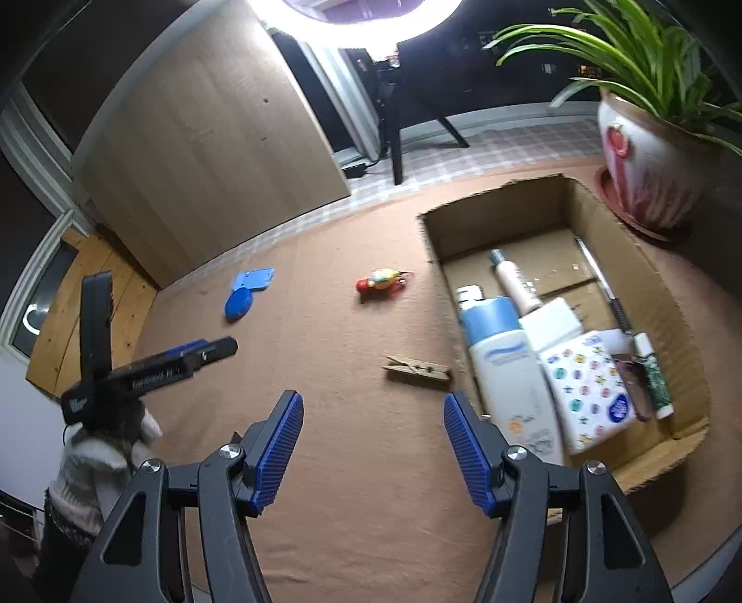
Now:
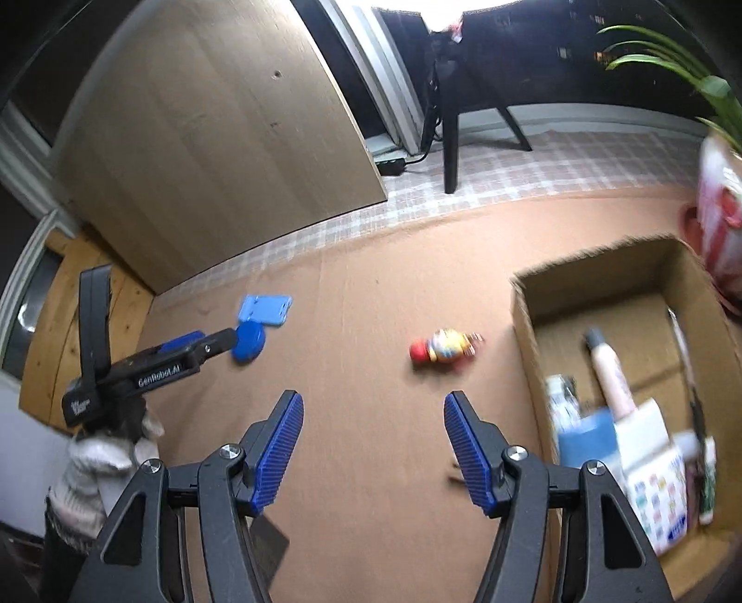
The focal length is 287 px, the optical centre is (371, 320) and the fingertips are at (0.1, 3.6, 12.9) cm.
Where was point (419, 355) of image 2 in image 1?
[362, 288]
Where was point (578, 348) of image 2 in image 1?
[487, 270]
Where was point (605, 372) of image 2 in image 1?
[507, 279]
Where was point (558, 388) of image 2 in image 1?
[467, 297]
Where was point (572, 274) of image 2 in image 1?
[471, 214]
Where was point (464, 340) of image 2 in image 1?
[394, 272]
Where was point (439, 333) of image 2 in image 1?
[376, 270]
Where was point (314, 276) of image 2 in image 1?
[292, 252]
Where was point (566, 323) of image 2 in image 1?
[477, 255]
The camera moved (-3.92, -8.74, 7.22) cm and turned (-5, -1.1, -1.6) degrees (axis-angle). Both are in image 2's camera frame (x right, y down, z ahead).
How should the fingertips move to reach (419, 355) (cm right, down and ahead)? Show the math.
Same point in image 1: (362, 288)
Lens distortion: small
Corrected for the turn = (362, 288) rotated by (5, 1.1, 1.6) degrees = (369, 262)
Shift in y = 262 - 355 = -93 px
Pixels from centre = 262 - 320 = -58 px
Depth = (focal length · move down - pixels from centre · move ahead) / shift = (287 · (-8.74) - (-58) · 7.22) / (-93) = (-2508.38 - (-418.76)) / (-93) = -2089.62 / (-93) = 22.5 cm
Right of the camera = (x - centre x) · depth / focal length = (419 - 371) · 22.5 / 287 = 3.8 cm
Down from the camera = (y - centre y) · depth / focal length = (355 - 320) · 22.5 / 287 = 2.7 cm
Offset = (right, down, depth) - fingertips = (3.8, 2.7, 22.5) - (0.1, 3.6, 12.9) = (3.7, -0.9, 9.6) cm
Would the fingertips close on that exact spot? no
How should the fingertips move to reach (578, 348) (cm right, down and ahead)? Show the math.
Same point in image 1: (487, 270)
Lens distortion: too large to triangulate
Depth ≈ 17.9 cm
Right of the camera ≈ 16.0 cm
Down from the camera ≈ 2.1 cm
Offset = (right, down, depth) - fingertips = (16.0, 2.1, 17.9) - (0.1, 3.6, 12.9) = (15.9, -1.5, 5.0) cm
Would the fingertips close on that exact spot? no
